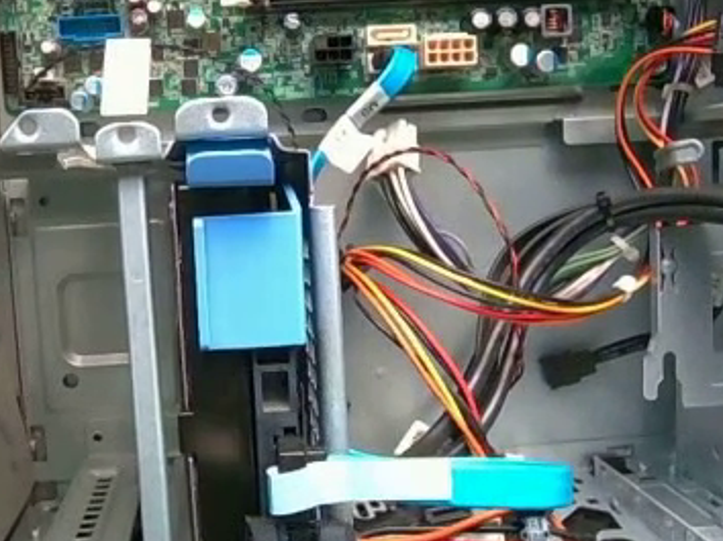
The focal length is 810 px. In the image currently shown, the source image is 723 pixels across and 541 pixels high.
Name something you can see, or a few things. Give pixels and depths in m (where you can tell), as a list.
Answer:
- flat blue cable (411, 484)
- disk (248, 278): 0.154 m

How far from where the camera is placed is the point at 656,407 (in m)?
0.344

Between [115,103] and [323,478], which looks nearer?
[323,478]

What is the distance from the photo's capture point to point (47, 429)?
0.301 meters

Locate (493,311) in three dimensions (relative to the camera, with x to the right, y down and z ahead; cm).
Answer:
(4.0, 1.2, 25.8)

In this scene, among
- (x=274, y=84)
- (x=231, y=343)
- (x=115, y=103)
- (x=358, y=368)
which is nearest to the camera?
(x=231, y=343)

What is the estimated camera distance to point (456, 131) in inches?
12.30

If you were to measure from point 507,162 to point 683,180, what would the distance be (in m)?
0.061

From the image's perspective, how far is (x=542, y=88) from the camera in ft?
1.022

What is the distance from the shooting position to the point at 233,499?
0.534 ft

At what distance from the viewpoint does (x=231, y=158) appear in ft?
0.480

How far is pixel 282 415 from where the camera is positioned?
16.3 cm

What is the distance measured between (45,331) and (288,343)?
176 millimetres

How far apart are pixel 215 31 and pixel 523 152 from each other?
12.6 cm

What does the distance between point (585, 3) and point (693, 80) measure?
0.047 m

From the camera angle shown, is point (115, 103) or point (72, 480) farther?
point (72, 480)

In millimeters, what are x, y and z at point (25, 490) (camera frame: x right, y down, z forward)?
(-119, 79, 275)

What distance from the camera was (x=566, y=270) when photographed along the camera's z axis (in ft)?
0.935
